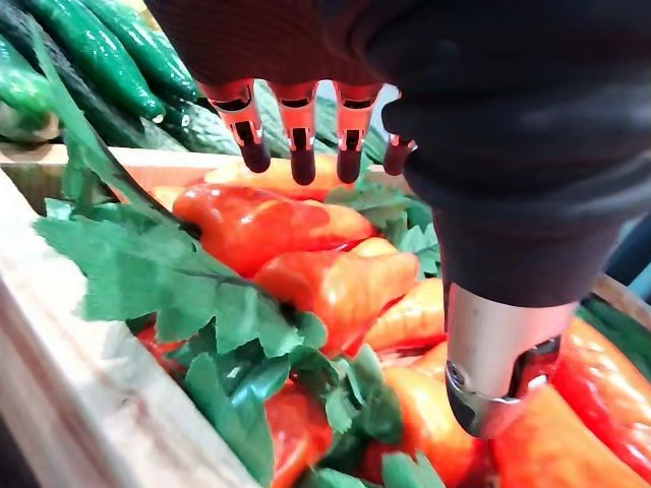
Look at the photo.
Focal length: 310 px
**Question:** Pick the nearer of the carrots seen at (336, 286) and the surface at (582, 268).
**Answer:** The surface at (582, 268), by the look of it.

**Question:** Pick the nearer of the surface at (41, 228) and the surface at (572, 305).
**Answer:** The surface at (572, 305), by the look of it.

**Question:** Pick the nearer of the surface at (120, 239) and the surface at (56, 345).
**Answer:** The surface at (56, 345), by the look of it.

